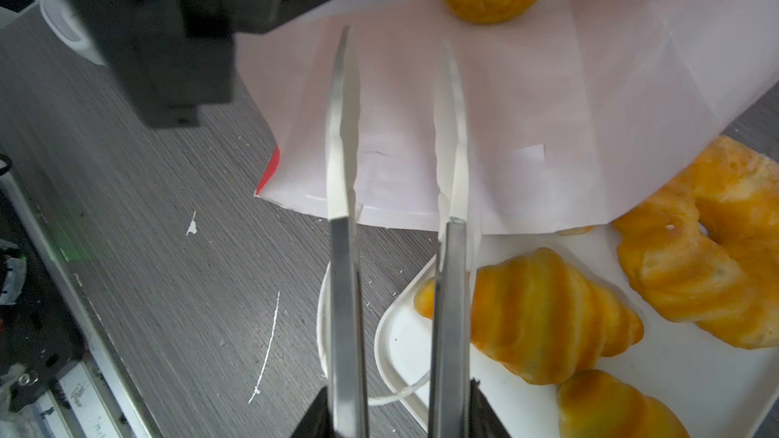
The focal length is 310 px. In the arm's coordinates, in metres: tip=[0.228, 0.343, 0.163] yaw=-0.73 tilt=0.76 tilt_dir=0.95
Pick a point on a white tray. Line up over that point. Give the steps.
White tray: at (718, 384)
Going straight down, the gripper lands at: (416, 353)
Error right in the picture ≈ 0.210 m
Error up in the picture ≈ -0.019 m
Picture right, in the arm's axes = (cos(yaw), sin(yaw)) = (cos(-0.73), sin(-0.73)) = (0.745, -0.667)
Picture up, in the arm's axes = (-sin(yaw), cos(yaw)) = (0.667, 0.745)
Move = error right × picture right + error up × picture up = 0.210 × (0.745, -0.667) + (-0.019) × (0.667, 0.745) = (0.144, -0.154) m
Goal = tip + move = (0.228, 0.343) + (0.144, -0.154) = (0.372, 0.189) m
Length of the move = √(0.144² + (-0.154)²) = 0.211 m
Lined up before the move (within 0.02 m)? 0.211 ≥ 0.02, so no
